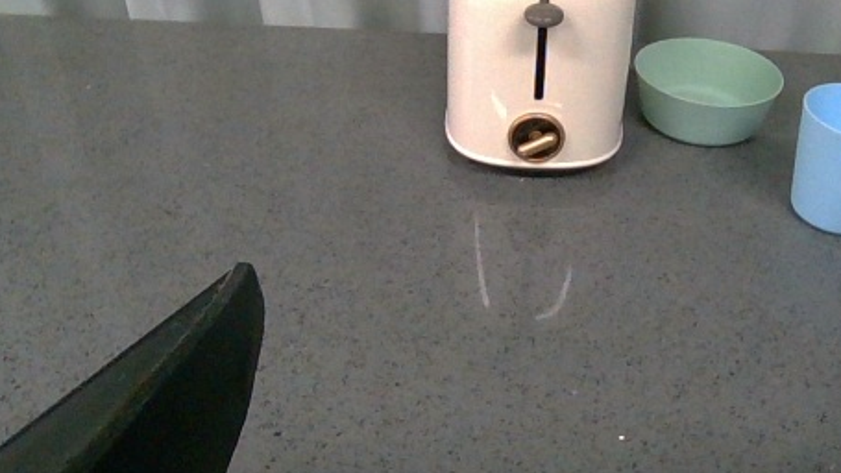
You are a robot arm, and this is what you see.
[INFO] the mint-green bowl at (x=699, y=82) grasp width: 11.5cm
